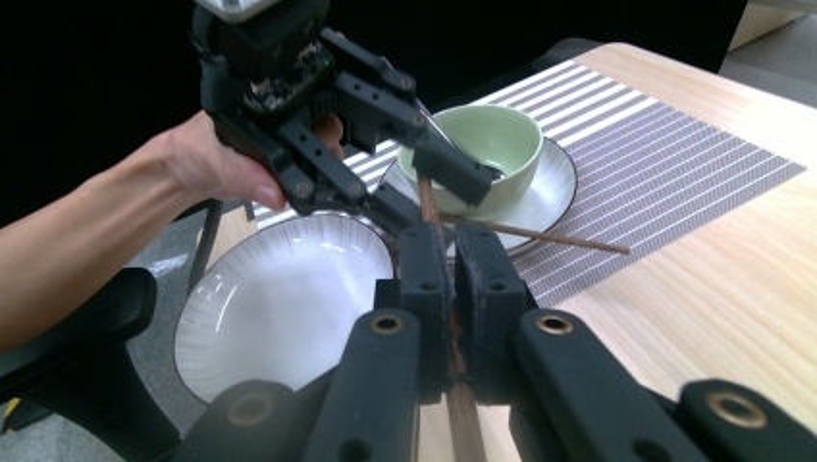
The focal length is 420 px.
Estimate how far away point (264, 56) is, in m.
0.178
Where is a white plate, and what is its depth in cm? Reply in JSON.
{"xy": [282, 295], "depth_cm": 36.9}
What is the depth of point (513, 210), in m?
0.382
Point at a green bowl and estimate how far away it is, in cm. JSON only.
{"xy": [494, 131], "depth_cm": 39.0}
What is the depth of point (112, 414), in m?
0.433
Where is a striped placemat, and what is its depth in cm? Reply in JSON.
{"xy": [667, 170], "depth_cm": 37.7}
